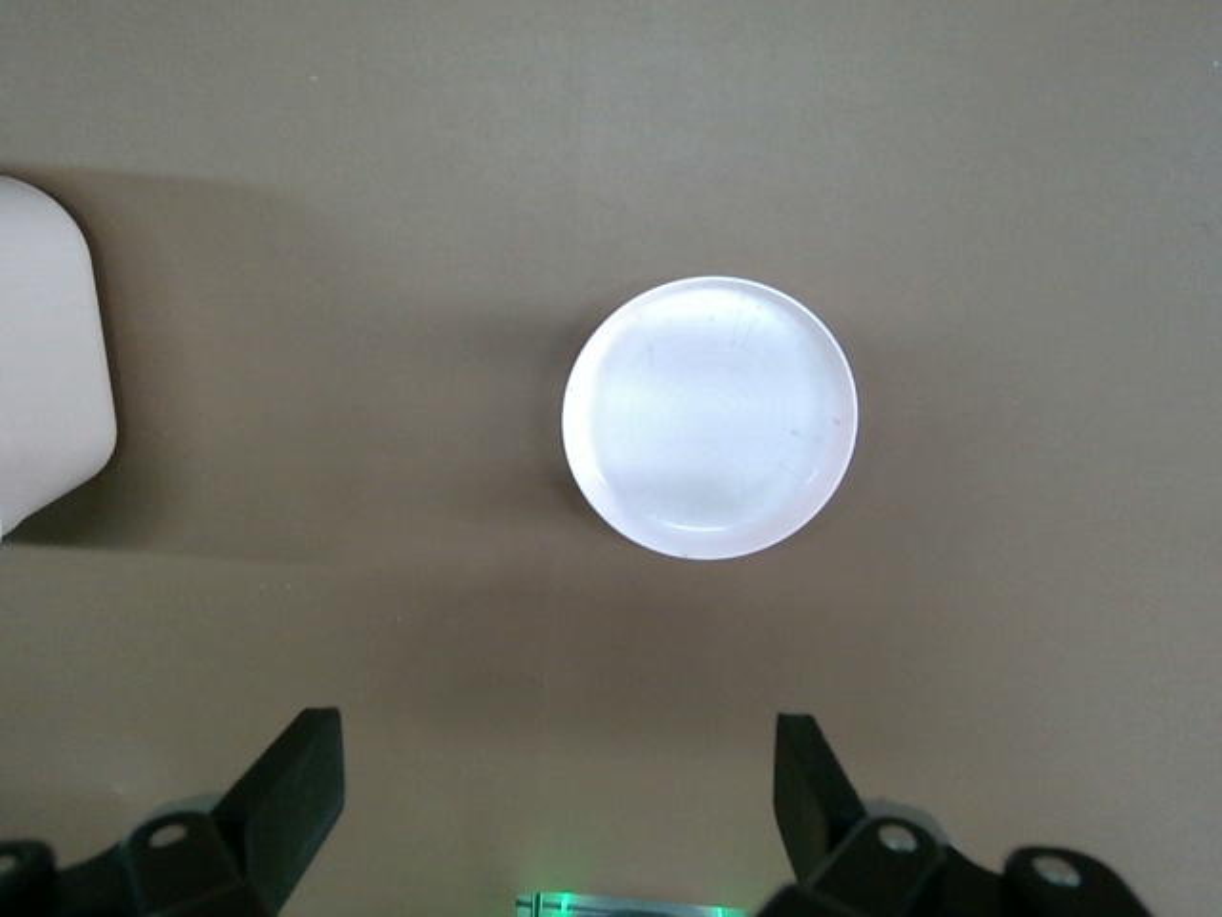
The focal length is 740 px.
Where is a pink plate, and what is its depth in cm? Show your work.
Pixel: (711, 417)
Edges: (562, 419), (858, 419)
Size in pixels = 858 − 562 = 296 px
True size ≈ 18.7 cm
Distance from the camera = focal length × true size ÷ size in pixels = 740 × 18.7 ÷ 296 = 46.8 cm
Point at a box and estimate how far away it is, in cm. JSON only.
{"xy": [48, 356], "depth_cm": 41.8}
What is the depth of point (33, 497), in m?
0.417
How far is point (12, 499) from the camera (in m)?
0.393
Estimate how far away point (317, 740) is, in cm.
13.5
